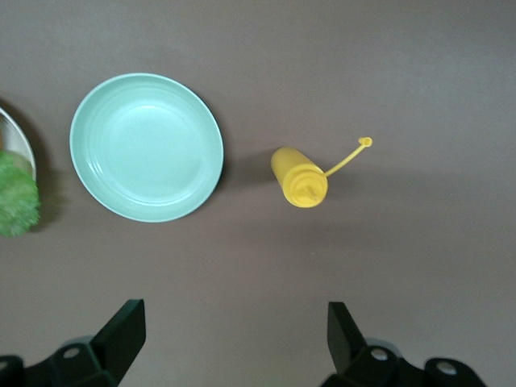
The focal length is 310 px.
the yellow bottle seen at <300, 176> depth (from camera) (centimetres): 32
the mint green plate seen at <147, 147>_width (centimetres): 20
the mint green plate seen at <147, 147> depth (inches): 17
